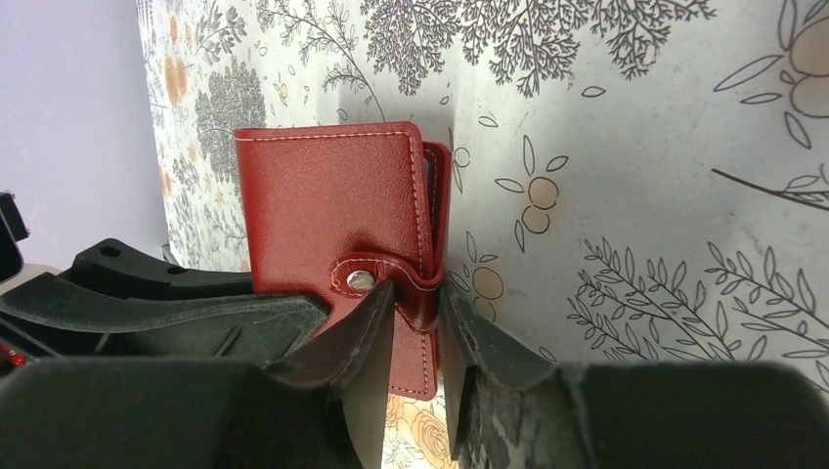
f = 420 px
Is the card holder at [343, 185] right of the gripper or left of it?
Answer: left
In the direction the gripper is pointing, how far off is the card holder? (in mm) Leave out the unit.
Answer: 22
